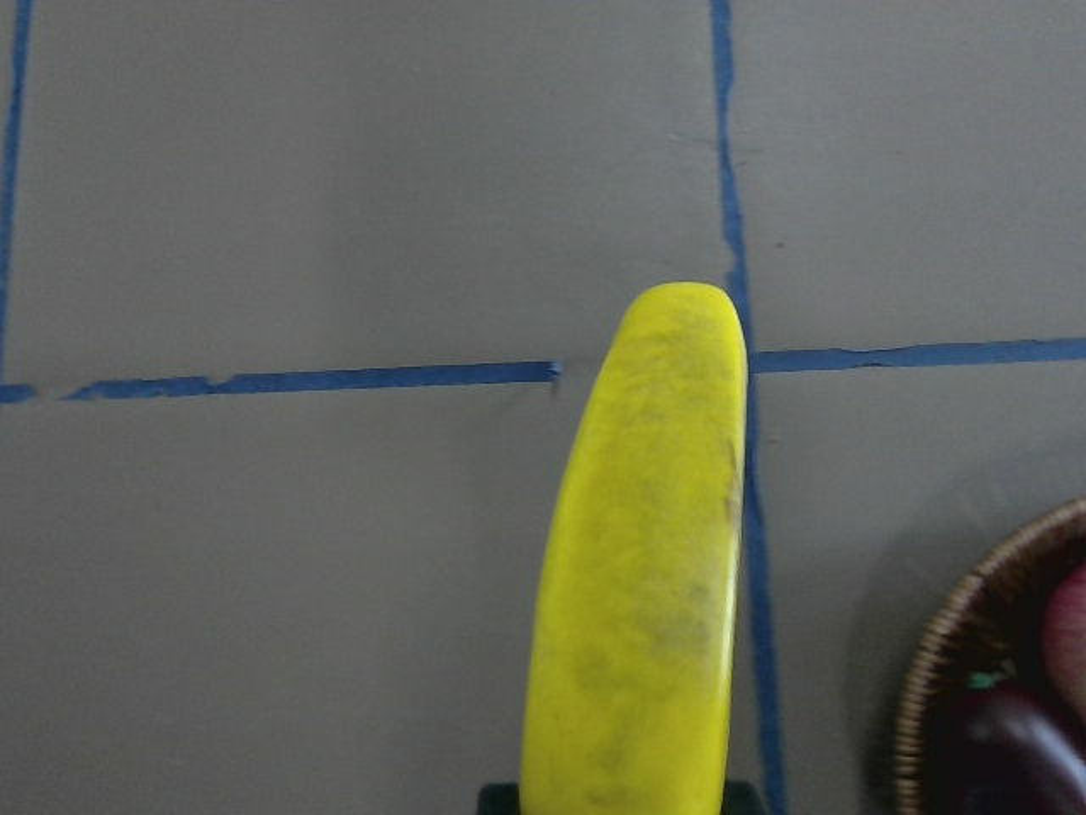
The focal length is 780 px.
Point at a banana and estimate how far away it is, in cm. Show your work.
Pixel: (635, 607)
Edge pixels: (549, 545), (737, 556)
Size in the image = sqrt((737 - 549)**2 + (556 - 545)**2) = 188 px
Actual size ~ 3.4 cm
Distance from the camera = focal length * actual size / size in the image = 780 * 3.4 / 188 = 14.1 cm
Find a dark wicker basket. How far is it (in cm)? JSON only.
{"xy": [986, 627], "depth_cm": 31.9}
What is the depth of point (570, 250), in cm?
39.3
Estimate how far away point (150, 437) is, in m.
0.407
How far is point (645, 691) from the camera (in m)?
0.123
